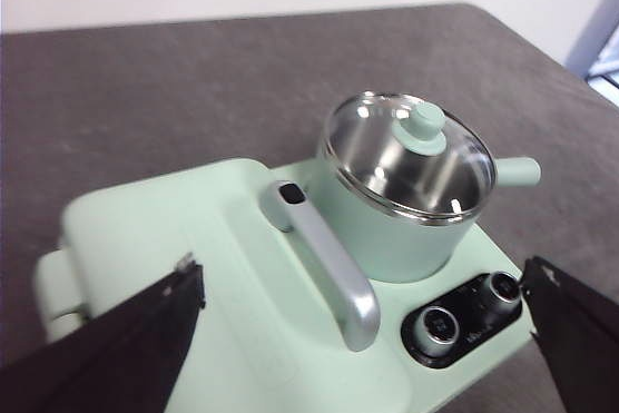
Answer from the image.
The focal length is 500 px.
Query: Would the lid near (404, 154) be too far for the gripper if its fingertips can move just 0.1 m?
(A) Yes (B) No
Result: A
Query: Ignoring horizontal offset, is the lid near (404, 154) down or up from the knob near (436, 331) in the frame?
(A) down (B) up
Result: B
Query: Picture the gripper moving 0.1 m forward the way it points: would its fingertips end up short of the knob near (436, 331)?
(A) No (B) Yes
Result: B
Query: Is the knob near (436, 331) to the right of the tool center point of the end effector?
(A) Yes (B) No
Result: A
